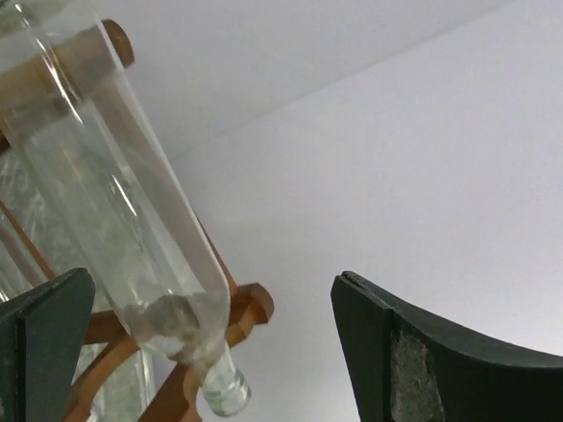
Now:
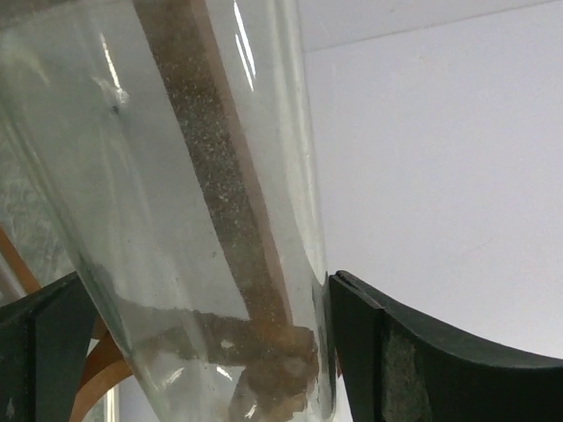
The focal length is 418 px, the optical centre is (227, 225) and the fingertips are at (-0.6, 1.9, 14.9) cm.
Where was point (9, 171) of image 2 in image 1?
[55, 234]
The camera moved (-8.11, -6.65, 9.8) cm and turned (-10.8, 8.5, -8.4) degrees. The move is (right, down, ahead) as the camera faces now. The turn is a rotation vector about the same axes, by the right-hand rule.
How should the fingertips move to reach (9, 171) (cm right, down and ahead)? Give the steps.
Match in image 1: (55, 234)
Lens distortion: small
Corrected for the turn = (55, 234) rotated by (10.8, -8.5, 8.4) degrees = (-21, 119)
Parallax in y = 119 − 171 = -52 px
Pixels from centre = 119 − 225 = -106 px
Depth = (focal length × move down − pixels from centre × move ahead) ÷ parallax = (418 × (-6.65) − (-106) × 9.8) ÷ (-52) = (-2779.7 − (-1038.8)) ÷ (-52) = -1740.9 ÷ (-52) = 33.5 cm
Right of the camera ≈ -17.7 cm
Down from the camera ≈ -4.4 cm
Offset = (right, down, depth) − fingertips = (-17.7, -4.4, 33.5) − (-0.6, 1.9, 14.9) = (-17.1, -6.3, 18.6) cm
Between the fingers? no
